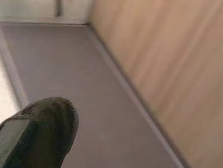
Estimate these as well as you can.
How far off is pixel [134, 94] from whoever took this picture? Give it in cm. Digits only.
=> 117.5
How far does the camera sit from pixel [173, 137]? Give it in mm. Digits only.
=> 1120
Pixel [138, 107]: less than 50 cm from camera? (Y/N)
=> N
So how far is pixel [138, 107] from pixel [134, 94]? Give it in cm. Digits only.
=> 6.4
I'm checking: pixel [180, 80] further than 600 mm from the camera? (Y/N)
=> Y
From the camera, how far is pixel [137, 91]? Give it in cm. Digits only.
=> 121.4
